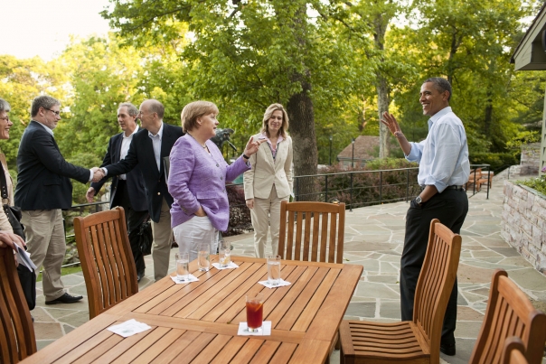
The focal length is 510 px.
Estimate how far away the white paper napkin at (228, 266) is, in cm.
328.1
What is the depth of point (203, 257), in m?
3.148
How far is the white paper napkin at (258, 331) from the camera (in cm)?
223.6
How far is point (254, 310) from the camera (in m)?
2.215
